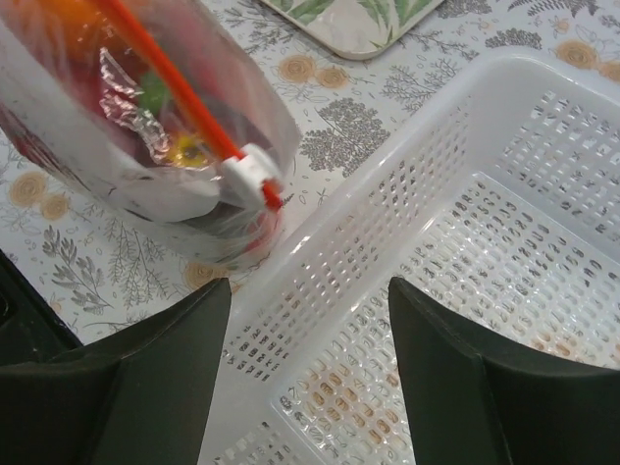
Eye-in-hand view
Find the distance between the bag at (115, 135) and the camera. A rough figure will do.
6 inches.

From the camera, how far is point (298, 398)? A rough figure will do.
12 inches.

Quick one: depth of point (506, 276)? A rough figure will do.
12 inches.

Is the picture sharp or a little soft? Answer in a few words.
A little soft

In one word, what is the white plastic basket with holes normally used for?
Storage

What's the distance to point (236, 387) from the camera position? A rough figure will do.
10 inches.

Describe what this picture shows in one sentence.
Two dark gripper fingers are over an empty white plastic basket on a plant-patterned tablecloth, with a clear plastic bag of colourful items closed by an orange and white clip beside it and part of a leaf-patterned dish or tray at the top.

